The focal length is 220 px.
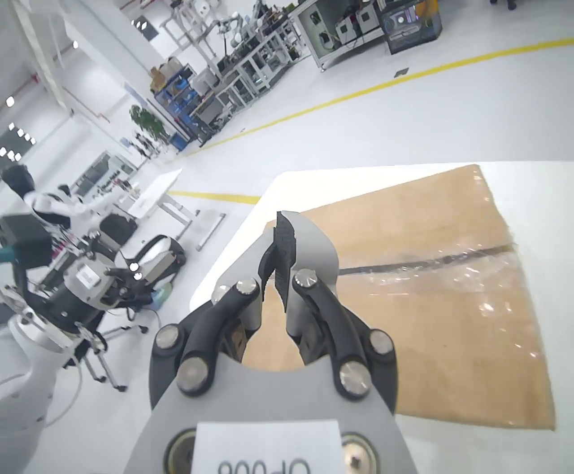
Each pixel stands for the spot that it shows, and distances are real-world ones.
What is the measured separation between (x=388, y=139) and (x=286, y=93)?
9.152 ft

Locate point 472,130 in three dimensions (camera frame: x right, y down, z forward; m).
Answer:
(1.093, -0.556, 1.130)

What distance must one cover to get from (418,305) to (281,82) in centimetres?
513.8

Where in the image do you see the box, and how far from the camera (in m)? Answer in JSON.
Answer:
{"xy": [426, 305], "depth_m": 0.183}

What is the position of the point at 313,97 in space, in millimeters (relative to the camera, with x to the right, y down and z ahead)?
(445, -1745, 2804)

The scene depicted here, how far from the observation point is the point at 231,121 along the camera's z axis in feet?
15.78

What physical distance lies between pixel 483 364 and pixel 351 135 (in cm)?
194.8

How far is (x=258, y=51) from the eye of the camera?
4351 millimetres

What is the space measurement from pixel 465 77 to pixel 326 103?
1385 millimetres

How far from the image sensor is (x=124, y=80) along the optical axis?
4.96 m

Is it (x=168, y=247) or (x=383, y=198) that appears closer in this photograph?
(x=383, y=198)

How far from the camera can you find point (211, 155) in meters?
4.09

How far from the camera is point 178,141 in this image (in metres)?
6.17

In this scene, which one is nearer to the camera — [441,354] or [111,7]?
[441,354]

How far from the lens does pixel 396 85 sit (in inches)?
71.86

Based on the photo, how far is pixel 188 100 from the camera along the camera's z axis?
540.7 centimetres

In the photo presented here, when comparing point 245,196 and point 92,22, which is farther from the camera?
point 92,22

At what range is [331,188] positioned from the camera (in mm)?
604
